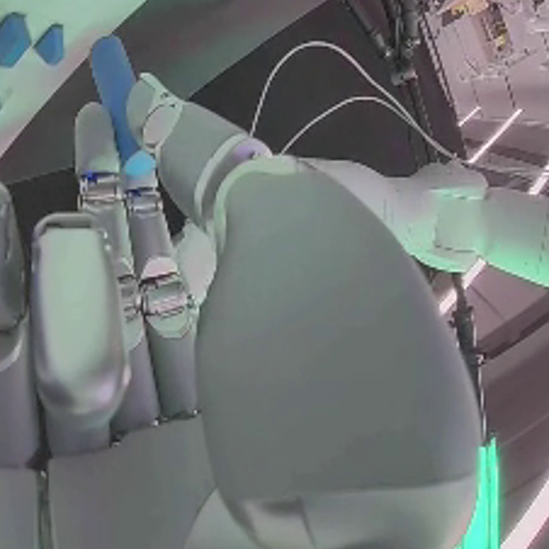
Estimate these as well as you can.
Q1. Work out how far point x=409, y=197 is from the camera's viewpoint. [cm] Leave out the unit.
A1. 38.8

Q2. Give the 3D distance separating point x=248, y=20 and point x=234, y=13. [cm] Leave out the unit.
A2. 6.9

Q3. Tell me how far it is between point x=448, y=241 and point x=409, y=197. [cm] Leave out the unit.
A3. 8.1

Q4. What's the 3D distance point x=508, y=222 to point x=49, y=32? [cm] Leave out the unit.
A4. 51.3

